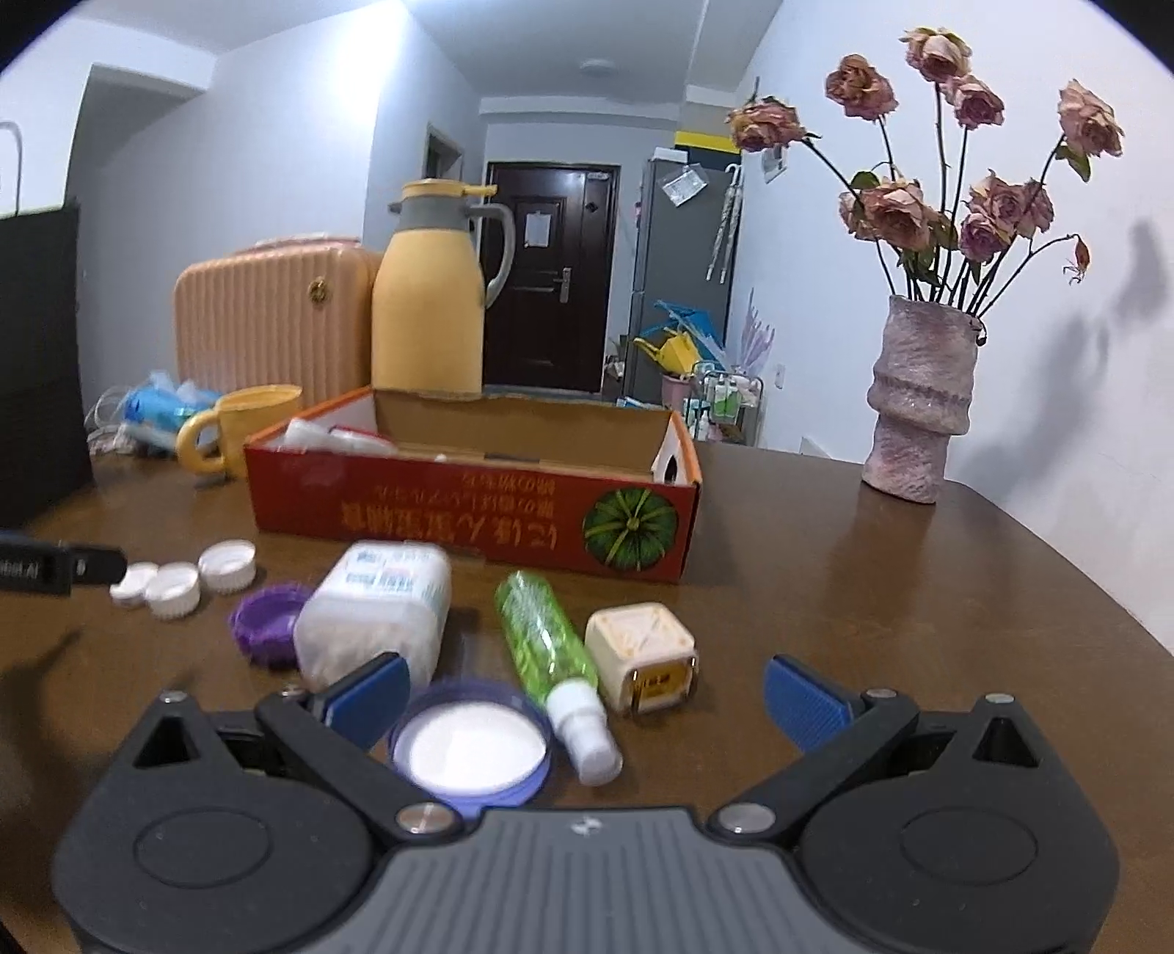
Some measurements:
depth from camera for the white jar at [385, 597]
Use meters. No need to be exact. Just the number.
0.24
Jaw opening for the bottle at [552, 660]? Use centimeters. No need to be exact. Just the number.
3
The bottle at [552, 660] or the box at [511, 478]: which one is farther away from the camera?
box
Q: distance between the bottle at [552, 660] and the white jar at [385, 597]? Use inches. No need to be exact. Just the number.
3
